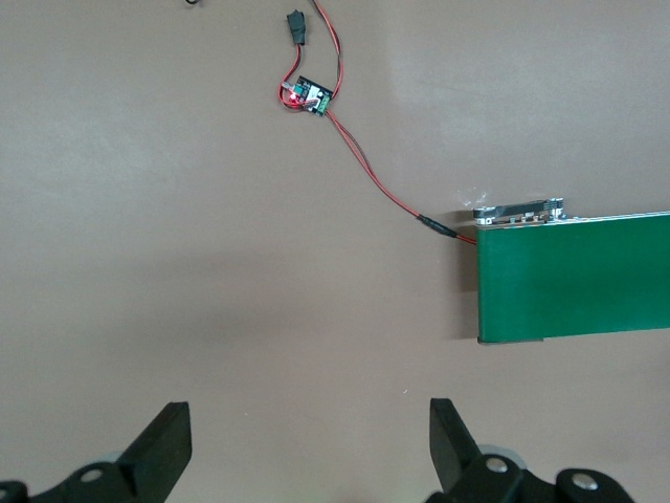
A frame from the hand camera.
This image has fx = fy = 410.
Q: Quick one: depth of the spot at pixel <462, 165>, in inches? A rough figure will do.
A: 22
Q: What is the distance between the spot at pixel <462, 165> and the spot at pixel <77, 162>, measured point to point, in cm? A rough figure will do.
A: 53
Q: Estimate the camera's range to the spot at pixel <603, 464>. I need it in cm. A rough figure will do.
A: 63
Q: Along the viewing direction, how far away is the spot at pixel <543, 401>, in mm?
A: 615
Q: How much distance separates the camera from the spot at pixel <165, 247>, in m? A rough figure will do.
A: 0.58
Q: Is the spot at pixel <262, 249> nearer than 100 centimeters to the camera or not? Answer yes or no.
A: Yes.
